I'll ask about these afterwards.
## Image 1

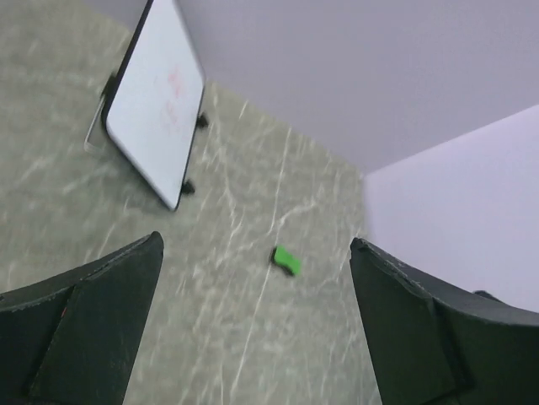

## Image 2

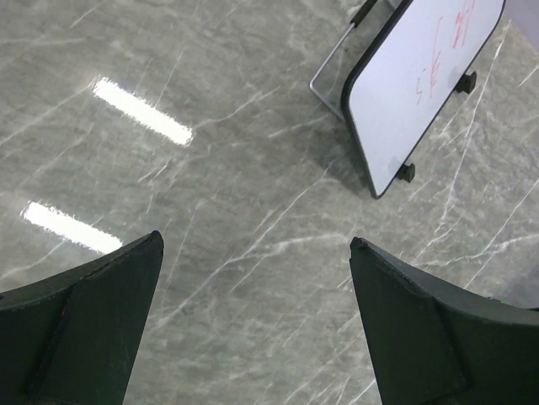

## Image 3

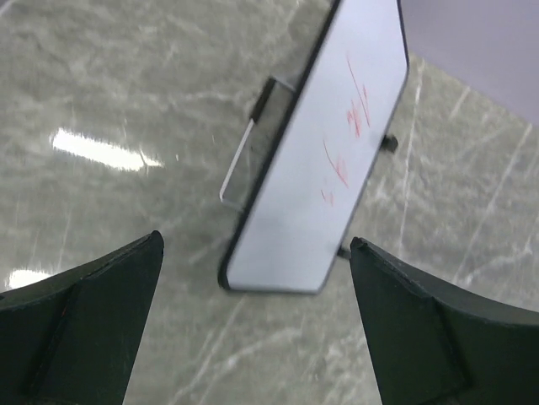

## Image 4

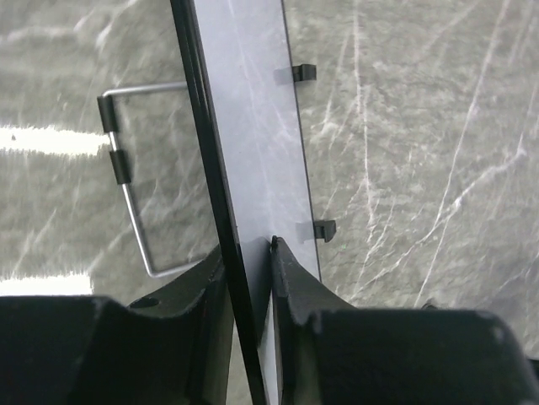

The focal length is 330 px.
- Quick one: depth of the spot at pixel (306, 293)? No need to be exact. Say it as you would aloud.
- eight centimetres
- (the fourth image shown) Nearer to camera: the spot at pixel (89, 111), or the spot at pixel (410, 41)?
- the spot at pixel (89, 111)
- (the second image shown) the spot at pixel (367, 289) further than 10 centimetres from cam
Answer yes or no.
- yes
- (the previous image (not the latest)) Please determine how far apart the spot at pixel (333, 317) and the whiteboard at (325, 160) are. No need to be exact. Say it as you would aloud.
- twenty-three centimetres
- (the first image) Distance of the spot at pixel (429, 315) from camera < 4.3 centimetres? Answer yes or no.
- no
